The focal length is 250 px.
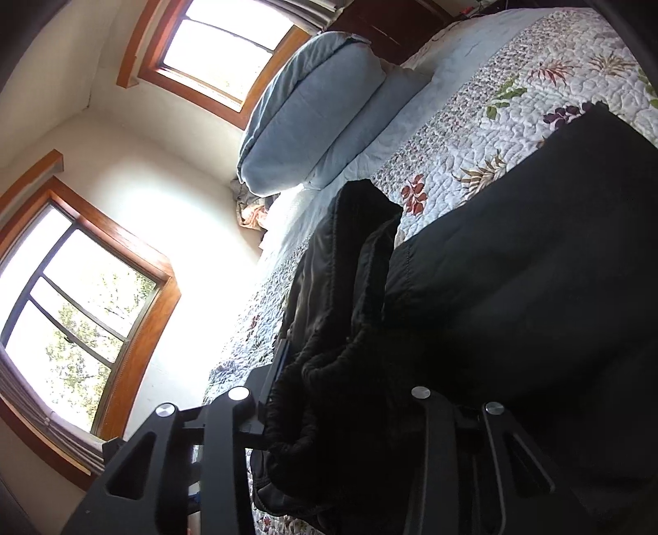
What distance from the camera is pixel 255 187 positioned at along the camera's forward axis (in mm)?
922

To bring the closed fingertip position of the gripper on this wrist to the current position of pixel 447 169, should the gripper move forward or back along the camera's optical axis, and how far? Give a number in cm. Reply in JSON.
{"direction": "forward", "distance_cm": 17.6}

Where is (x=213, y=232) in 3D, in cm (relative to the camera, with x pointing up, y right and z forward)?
(41.4, -97.3, 196.4)

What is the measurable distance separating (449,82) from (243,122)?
6.193 ft

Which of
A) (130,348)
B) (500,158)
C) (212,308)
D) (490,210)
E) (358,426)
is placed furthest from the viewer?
(212,308)

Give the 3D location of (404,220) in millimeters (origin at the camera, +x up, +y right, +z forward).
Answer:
(90, 114, 359)

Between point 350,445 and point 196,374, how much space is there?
1.684 metres

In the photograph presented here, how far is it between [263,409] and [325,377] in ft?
0.081

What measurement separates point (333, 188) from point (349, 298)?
808 mm

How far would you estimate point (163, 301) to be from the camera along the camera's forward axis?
4.803ft

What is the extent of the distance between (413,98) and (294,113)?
398mm

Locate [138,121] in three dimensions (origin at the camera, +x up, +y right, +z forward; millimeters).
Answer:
(1637, -1938, 1643)

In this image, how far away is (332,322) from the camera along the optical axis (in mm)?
103

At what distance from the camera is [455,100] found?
0.369 m

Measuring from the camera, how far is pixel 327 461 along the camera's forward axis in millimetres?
72

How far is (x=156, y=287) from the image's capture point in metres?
1.531

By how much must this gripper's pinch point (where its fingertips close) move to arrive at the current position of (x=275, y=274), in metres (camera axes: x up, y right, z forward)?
(0.059, -0.184, 0.746)

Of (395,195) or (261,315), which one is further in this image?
(261,315)

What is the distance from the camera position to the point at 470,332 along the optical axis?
0.341 ft

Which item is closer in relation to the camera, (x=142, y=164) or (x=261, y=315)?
(x=261, y=315)

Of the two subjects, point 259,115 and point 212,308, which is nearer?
point 259,115

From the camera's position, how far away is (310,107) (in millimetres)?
693

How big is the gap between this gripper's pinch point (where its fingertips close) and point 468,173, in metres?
0.276

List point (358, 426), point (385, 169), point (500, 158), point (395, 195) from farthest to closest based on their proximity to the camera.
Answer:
point (385, 169) > point (395, 195) > point (500, 158) > point (358, 426)

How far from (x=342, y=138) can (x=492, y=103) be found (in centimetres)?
59.4

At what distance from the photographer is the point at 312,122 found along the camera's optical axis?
0.723 meters

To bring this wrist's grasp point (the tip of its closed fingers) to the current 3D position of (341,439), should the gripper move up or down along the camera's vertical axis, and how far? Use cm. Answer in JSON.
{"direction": "down", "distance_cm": 1.9}
